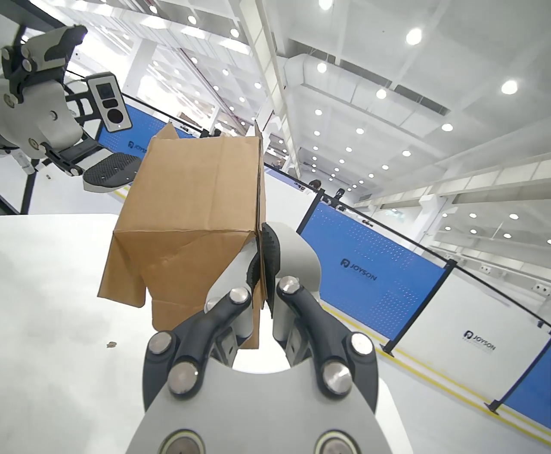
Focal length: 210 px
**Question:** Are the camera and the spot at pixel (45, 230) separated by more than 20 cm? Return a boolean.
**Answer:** True

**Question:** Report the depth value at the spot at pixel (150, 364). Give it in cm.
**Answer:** 6.1

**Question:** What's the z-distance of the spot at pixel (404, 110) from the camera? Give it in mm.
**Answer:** 3788

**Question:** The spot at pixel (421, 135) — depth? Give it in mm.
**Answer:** 4119

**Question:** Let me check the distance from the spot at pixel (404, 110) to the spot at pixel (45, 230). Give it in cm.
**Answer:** 511.7

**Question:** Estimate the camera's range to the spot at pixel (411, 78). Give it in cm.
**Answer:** 311.0

